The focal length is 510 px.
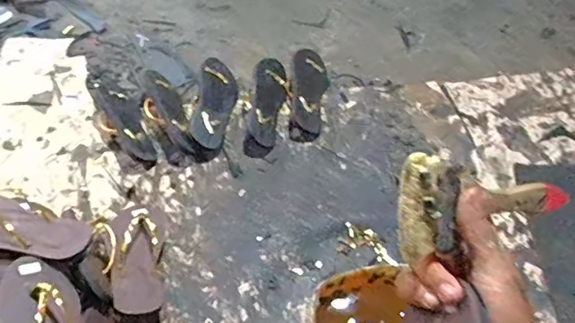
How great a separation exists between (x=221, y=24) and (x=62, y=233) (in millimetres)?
717

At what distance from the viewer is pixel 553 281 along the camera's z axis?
793 mm

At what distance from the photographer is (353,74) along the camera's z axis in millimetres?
1094

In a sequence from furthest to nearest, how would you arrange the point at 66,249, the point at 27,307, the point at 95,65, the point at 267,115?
the point at 95,65
the point at 267,115
the point at 66,249
the point at 27,307

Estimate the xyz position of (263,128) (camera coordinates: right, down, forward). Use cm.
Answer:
(-4.6, -6.5, 97.3)

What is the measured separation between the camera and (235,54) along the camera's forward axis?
1164 mm

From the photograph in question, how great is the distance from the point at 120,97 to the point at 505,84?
78.7 cm

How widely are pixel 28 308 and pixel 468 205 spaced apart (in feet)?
1.700

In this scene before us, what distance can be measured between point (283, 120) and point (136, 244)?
373 millimetres

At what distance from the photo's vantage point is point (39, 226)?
698 millimetres

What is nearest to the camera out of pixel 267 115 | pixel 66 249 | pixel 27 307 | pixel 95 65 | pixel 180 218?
pixel 27 307

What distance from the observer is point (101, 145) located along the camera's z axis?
99.3cm

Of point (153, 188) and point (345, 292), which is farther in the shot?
point (153, 188)

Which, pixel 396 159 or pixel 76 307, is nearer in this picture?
pixel 76 307

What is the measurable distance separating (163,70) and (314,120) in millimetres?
380

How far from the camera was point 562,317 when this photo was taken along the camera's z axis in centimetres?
76.4

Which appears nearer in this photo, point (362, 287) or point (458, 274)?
point (458, 274)

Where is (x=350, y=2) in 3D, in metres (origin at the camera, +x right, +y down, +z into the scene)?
(0.160, -0.409, 1.285)

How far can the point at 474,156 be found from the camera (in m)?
0.931

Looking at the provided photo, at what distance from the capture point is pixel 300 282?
813mm

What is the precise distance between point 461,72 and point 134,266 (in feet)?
2.618

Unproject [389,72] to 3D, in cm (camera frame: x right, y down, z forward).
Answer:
(23.3, -20.4, 116.1)

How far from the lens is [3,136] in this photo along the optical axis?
1.012m
